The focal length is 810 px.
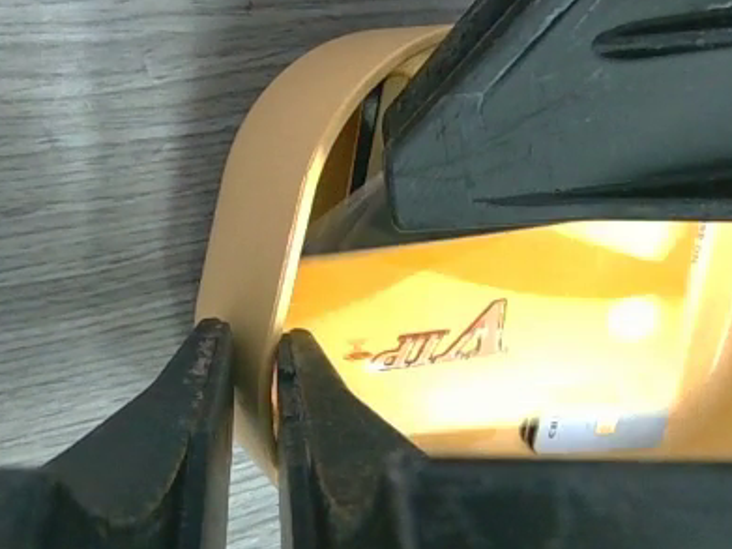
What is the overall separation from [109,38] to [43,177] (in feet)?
0.097

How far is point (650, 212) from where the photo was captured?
11.5 cm

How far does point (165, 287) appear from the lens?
168mm

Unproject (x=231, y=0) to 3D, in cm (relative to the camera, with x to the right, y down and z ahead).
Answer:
(-2.7, -5.5, 16.0)

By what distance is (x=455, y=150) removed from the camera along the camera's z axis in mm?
114

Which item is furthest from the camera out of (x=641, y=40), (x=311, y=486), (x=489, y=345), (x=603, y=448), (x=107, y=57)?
(x=603, y=448)

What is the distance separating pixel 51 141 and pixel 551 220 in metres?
0.092

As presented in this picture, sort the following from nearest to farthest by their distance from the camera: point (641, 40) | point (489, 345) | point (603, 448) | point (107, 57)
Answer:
point (641, 40)
point (107, 57)
point (489, 345)
point (603, 448)

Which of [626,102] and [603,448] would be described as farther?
[603,448]

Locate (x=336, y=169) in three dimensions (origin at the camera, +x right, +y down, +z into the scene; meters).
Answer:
(-0.007, -0.022, 0.166)

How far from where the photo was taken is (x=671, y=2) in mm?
104

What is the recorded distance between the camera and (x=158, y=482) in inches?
2.94

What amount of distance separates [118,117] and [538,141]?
3.27 inches

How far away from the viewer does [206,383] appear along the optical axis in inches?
4.30

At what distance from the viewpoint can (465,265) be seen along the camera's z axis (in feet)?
0.614

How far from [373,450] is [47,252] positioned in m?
0.093

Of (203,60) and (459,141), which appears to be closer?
(459,141)

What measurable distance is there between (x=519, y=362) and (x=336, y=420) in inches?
4.58

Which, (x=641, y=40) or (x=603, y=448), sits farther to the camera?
(x=603, y=448)

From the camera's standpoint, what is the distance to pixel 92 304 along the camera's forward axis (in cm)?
16.0

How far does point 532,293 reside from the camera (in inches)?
7.90

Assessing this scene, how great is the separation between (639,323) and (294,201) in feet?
0.407

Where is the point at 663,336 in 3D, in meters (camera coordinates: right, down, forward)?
(0.079, 0.016, 0.230)
